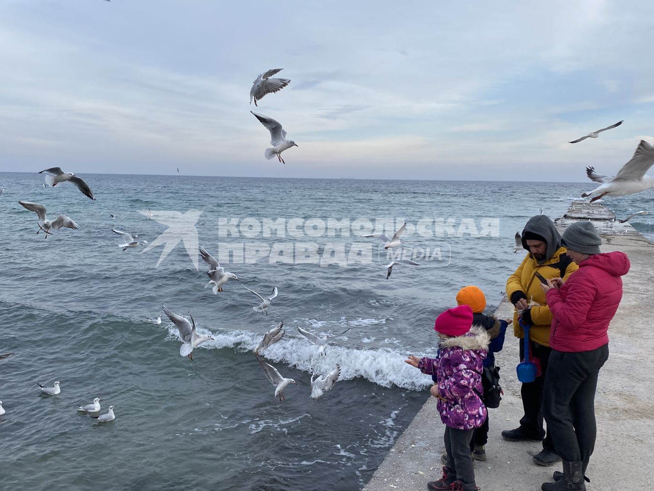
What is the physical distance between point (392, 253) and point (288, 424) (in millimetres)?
12605

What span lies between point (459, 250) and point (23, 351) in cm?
1448

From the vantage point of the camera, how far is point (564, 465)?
9.91 feet

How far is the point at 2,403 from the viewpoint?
6.11 m

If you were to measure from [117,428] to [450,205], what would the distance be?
45.7 m

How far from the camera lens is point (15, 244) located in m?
18.8

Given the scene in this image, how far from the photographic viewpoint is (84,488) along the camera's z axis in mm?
4513

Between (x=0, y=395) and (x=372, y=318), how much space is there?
6434 millimetres

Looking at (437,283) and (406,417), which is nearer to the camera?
(406,417)

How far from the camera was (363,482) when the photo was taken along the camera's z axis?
14.5 feet

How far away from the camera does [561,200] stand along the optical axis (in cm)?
5466

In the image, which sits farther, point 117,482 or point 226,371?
point 226,371

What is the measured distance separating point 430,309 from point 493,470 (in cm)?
687

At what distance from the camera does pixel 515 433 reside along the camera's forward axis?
371 cm

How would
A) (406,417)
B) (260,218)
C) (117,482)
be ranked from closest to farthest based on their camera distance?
1. (117,482)
2. (406,417)
3. (260,218)

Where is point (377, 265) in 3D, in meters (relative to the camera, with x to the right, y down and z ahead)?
(1.64, 0.67, 15.13)

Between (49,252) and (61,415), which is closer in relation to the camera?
(61,415)

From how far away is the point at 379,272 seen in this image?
556 inches

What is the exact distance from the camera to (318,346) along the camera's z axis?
7455 mm

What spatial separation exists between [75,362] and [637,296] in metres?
9.45

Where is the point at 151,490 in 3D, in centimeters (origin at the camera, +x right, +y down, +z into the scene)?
(-170, 237, 445)

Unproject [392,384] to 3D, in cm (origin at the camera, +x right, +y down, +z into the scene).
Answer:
(91, 194, 647)

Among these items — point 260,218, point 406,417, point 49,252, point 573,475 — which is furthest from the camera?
point 260,218
